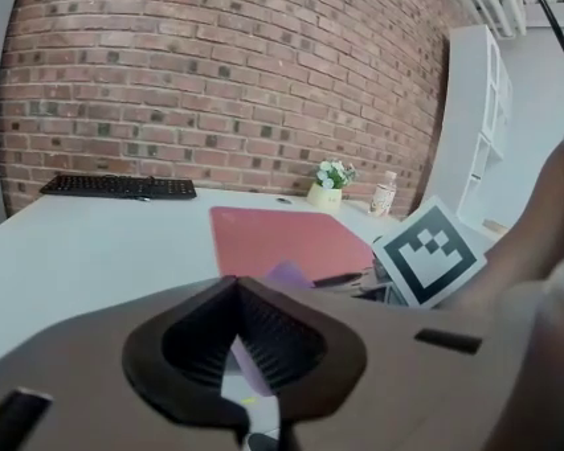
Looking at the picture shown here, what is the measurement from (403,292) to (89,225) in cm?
49.4

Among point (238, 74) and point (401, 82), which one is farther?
point (401, 82)

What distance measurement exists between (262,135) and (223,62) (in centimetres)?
28.7

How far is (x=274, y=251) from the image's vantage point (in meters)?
0.42

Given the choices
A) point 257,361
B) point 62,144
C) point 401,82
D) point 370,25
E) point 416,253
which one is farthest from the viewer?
point 401,82

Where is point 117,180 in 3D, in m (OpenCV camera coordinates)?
(-0.472, -0.113, 0.443)

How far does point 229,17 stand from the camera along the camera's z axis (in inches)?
16.06

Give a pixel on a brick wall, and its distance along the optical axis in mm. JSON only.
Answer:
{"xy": [211, 45], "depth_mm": 435}

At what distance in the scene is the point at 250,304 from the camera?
100 millimetres

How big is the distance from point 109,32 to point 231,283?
0.77 metres

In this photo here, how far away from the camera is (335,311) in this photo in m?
0.08

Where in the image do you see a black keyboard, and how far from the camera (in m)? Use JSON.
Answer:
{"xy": [118, 187], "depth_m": 0.422}

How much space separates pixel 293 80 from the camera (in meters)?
0.61

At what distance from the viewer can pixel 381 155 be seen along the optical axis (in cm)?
98.2

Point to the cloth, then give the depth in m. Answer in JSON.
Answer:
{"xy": [287, 277], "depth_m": 0.237}

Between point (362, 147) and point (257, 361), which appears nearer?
point (257, 361)

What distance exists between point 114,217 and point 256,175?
504 mm

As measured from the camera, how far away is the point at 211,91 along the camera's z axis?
0.51 m

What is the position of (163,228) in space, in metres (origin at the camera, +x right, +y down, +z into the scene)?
(-0.247, 0.014, 0.378)

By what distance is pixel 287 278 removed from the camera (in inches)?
9.29
